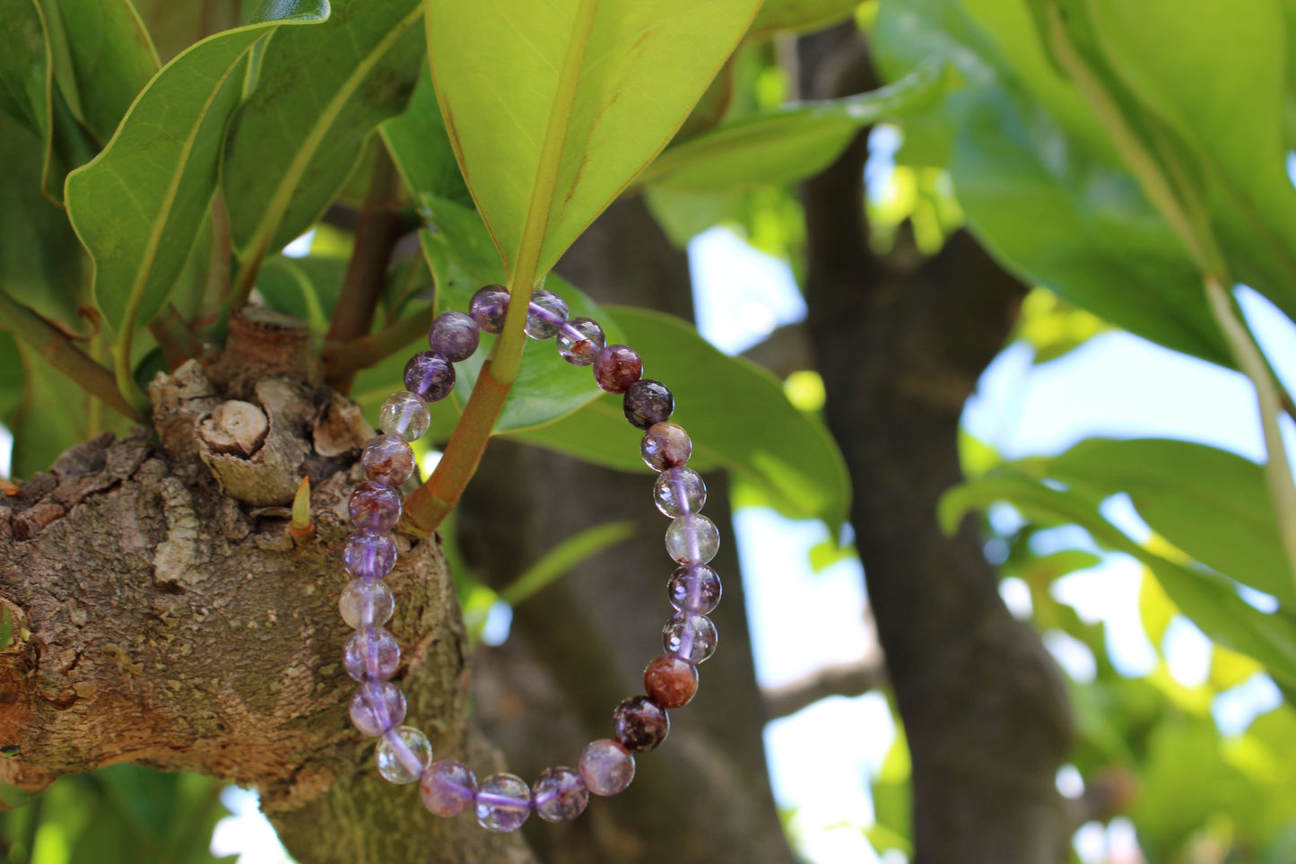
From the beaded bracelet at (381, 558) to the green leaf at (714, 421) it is 84 mm.
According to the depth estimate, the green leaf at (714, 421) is 233 mm from the camera.
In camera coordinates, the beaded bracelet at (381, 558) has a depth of 163 mm.
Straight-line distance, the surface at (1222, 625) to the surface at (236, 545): 180 mm.
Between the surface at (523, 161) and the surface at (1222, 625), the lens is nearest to the surface at (523, 161).
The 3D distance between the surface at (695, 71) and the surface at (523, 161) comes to 23 mm.
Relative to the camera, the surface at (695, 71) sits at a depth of 158 mm.
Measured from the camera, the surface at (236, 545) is 168 mm away.
